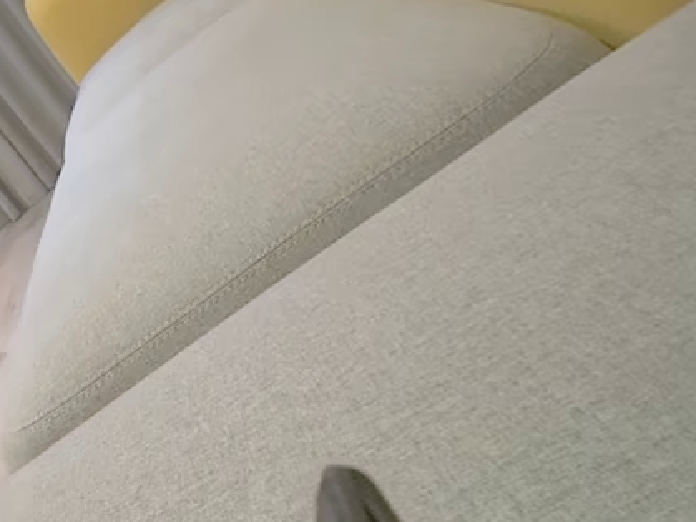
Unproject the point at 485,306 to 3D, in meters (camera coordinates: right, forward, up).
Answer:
(0.048, 0.316, -0.017)

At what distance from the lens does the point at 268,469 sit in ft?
0.966

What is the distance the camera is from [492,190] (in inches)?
15.76

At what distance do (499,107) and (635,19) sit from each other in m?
0.109

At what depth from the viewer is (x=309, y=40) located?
0.960 metres

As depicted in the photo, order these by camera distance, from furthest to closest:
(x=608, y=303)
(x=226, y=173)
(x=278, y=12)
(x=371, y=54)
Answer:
(x=278, y=12) → (x=371, y=54) → (x=226, y=173) → (x=608, y=303)

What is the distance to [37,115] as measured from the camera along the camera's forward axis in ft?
11.771

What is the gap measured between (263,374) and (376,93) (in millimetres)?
384

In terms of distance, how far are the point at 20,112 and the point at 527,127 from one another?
3515mm

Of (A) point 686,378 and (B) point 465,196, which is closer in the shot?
(A) point 686,378

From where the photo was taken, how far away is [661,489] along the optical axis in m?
0.214

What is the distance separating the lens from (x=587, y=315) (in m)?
0.283

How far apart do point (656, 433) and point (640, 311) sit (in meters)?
0.052

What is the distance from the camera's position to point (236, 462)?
309 mm

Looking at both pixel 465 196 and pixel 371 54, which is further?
pixel 371 54

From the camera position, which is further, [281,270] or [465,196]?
[281,270]

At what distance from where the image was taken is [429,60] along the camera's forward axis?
27.82 inches

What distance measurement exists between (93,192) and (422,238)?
2.321ft

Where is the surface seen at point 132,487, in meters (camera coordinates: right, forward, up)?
(-0.090, 0.336, -0.096)

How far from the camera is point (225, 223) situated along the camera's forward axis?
2.165 ft

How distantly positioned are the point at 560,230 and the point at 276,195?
13.56 inches

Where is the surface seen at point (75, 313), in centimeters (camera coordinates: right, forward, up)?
(-23.4, 69.6, -4.0)

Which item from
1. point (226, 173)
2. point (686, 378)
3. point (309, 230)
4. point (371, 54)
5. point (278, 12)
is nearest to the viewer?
point (686, 378)
